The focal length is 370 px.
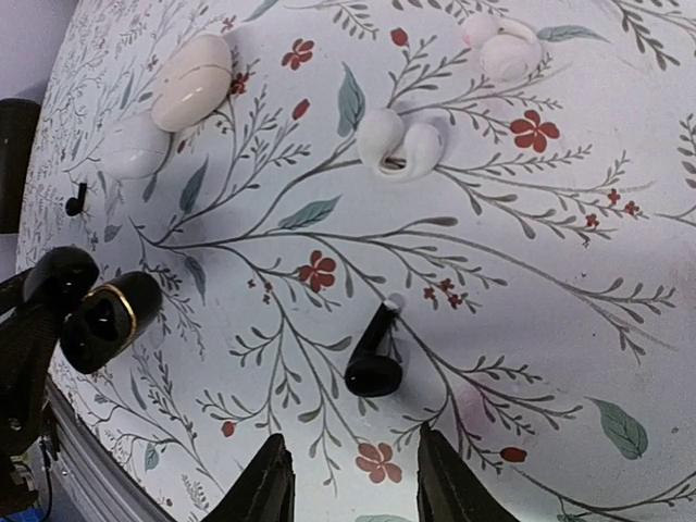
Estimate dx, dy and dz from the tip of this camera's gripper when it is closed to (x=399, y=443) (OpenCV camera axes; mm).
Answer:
(16, 11, 23)

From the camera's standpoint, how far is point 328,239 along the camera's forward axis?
13.3 centimetres

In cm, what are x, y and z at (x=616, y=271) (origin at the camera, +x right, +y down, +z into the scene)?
(7.5, 0.4, 8.6)

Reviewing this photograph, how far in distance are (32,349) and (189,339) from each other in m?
0.080

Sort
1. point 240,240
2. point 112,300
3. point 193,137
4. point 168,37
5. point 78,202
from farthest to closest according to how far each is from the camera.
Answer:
point 78,202
point 168,37
point 193,137
point 240,240
point 112,300

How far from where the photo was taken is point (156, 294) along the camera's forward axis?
12.7 centimetres

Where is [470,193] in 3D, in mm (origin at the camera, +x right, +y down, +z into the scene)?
(37, -20, 108)

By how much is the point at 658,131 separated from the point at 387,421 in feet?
0.420

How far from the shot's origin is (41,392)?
0.118 m

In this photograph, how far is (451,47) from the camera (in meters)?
0.112

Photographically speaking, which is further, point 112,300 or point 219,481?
point 219,481

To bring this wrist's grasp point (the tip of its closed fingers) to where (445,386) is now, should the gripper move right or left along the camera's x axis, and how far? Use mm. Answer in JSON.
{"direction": "right", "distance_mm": 29}

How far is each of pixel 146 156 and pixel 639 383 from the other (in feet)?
0.763

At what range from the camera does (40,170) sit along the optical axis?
0.364 meters

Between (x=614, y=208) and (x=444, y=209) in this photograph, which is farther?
(x=444, y=209)

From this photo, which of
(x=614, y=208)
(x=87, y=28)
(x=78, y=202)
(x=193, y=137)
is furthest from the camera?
(x=87, y=28)

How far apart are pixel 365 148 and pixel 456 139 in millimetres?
29

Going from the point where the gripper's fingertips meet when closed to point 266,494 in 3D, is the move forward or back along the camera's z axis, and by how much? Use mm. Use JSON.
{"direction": "back", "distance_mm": 25}

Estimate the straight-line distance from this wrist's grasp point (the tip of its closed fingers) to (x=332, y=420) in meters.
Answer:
0.037

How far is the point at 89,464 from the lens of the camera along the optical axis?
0.854 ft

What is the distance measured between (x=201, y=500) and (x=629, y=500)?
8.08 inches

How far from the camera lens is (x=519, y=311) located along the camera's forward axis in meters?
0.100

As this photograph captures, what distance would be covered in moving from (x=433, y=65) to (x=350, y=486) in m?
0.157

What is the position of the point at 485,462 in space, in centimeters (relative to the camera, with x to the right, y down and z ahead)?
(4.3, 6.5, 10.1)

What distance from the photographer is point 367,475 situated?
12.1 centimetres

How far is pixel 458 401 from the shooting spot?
107mm
